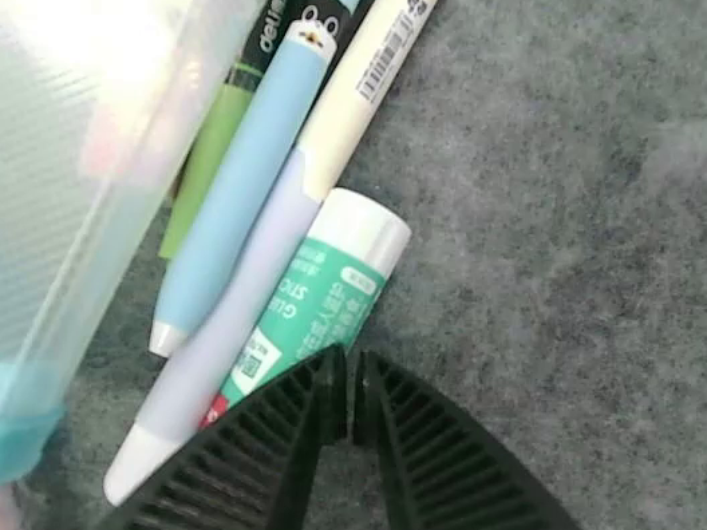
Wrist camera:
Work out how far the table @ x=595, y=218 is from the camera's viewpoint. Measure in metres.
0.144m

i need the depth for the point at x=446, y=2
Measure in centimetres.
14.7cm

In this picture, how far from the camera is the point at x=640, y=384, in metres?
0.141m

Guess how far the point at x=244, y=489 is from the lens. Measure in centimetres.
9.2cm

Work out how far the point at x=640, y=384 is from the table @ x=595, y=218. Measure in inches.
1.6in

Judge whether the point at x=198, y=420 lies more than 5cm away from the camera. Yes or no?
yes

